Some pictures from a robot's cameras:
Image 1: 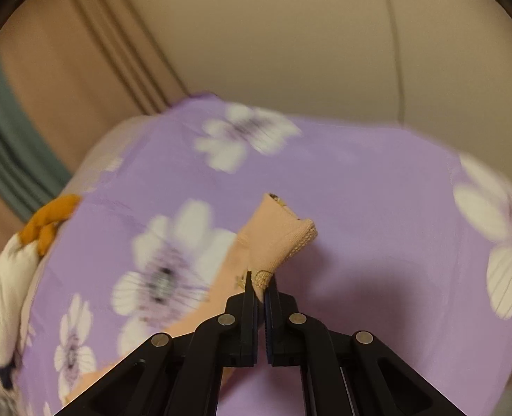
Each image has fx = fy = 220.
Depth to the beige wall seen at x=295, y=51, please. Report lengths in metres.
0.658 m
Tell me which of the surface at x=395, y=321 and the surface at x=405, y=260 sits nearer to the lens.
The surface at x=395, y=321
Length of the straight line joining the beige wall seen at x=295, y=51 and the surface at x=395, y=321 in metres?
0.870 m
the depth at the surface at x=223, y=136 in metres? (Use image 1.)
0.395 m
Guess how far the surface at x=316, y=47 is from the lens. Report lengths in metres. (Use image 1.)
0.596 m
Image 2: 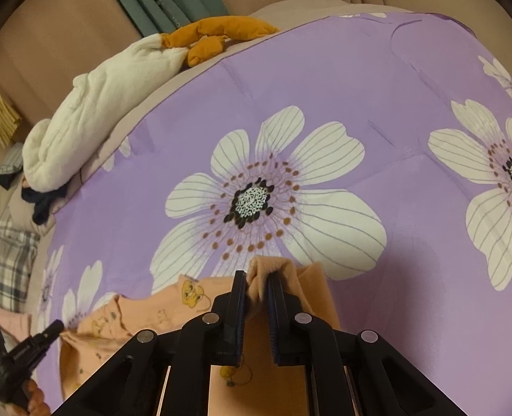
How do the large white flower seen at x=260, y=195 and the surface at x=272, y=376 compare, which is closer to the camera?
The surface at x=272, y=376
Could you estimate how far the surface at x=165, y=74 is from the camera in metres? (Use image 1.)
1.078 m
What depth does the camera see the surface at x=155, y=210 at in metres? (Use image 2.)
0.257 m
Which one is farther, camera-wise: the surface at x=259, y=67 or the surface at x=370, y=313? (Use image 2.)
The surface at x=259, y=67
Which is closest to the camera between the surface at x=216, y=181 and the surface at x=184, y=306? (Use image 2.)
The surface at x=184, y=306
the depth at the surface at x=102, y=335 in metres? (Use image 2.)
0.176 m
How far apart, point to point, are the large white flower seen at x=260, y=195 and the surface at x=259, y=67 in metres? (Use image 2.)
0.228 m
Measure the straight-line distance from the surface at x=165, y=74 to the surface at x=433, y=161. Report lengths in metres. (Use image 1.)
1.411 m
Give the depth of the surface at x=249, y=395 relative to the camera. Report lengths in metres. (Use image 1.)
0.124 m
